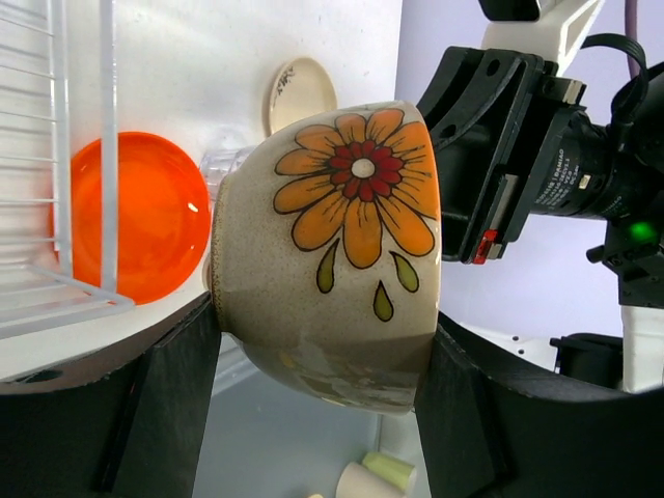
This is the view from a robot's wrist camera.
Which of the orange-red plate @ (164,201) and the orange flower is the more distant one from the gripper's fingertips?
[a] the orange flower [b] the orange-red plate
[b] the orange-red plate
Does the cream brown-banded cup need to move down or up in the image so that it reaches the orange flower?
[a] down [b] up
[b] up
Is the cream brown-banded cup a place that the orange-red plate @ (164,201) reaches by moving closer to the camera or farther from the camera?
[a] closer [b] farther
[a] closer
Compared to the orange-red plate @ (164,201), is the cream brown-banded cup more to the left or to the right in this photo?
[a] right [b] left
[a] right
